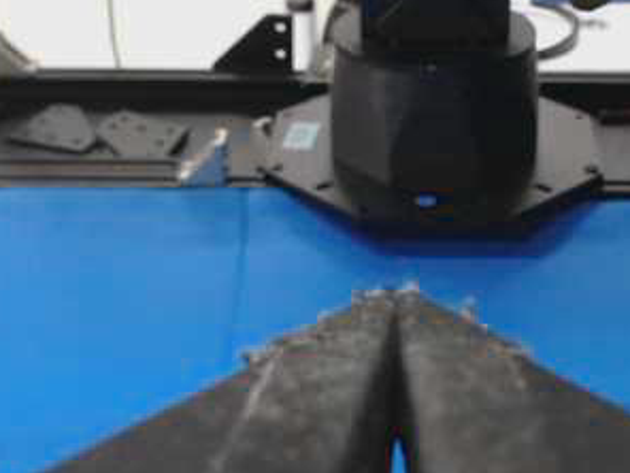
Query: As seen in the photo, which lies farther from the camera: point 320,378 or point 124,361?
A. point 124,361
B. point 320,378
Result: A. point 124,361
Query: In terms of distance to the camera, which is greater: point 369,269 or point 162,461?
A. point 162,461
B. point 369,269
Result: B. point 369,269
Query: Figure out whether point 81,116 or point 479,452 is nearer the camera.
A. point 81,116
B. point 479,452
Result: B. point 479,452
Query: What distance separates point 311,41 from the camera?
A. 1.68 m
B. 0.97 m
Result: B. 0.97 m
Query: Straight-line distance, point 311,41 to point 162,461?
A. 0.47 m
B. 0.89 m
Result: B. 0.89 m
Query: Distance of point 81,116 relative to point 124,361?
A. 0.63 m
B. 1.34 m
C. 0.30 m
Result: C. 0.30 m
